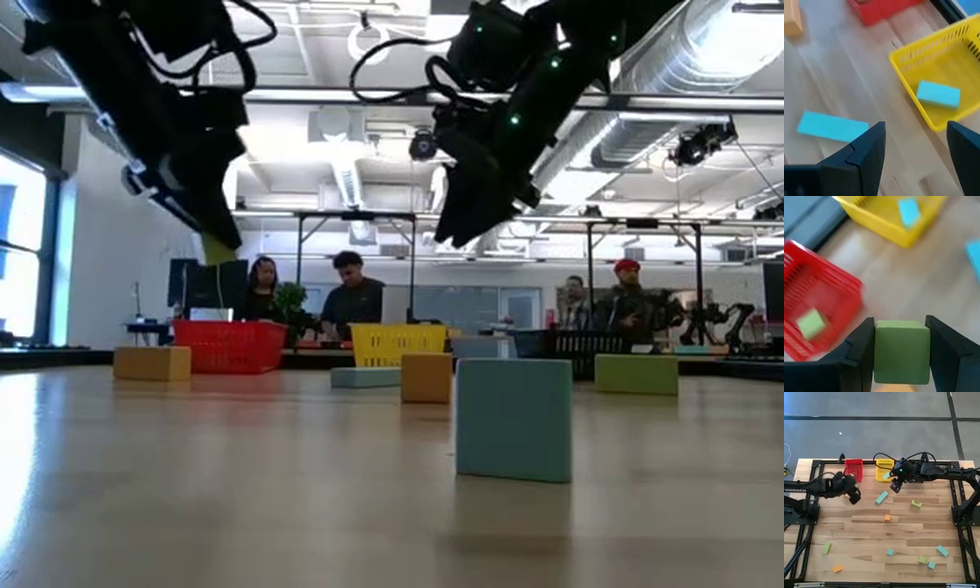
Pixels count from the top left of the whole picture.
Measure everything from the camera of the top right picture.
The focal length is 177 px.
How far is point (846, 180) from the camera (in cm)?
4.9
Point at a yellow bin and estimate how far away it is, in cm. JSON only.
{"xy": [963, 71], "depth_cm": 28.3}
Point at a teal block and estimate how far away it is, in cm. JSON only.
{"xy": [937, 94], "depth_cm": 24.9}
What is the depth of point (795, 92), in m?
0.26
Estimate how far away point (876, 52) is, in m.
0.29
